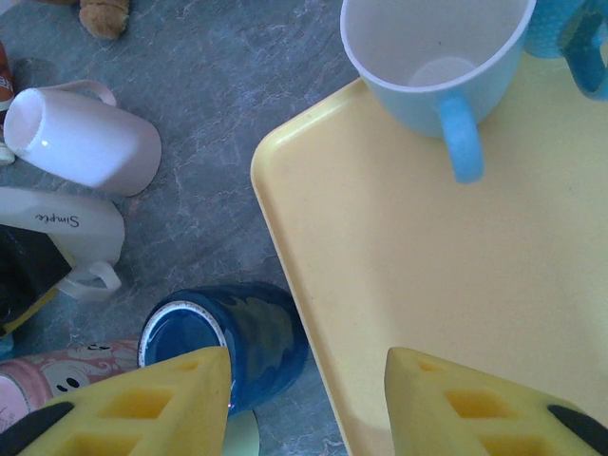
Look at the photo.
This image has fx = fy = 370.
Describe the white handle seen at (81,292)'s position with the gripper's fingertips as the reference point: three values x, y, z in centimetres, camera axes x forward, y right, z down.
23.0, -19.9, 2.4
